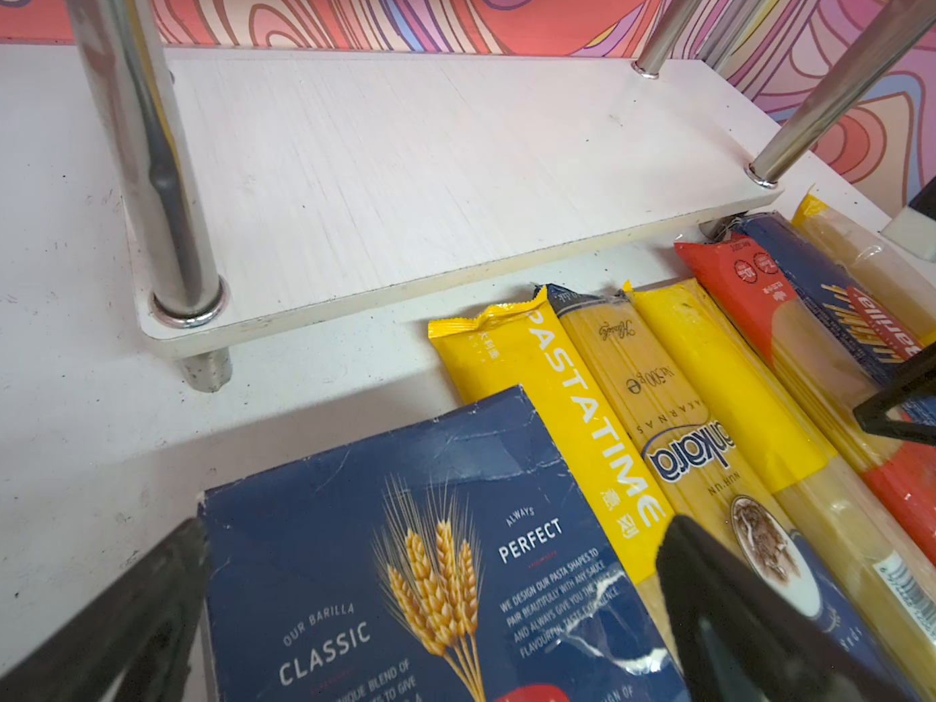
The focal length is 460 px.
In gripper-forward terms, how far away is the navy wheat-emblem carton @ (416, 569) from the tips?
Around 4.0cm forward.
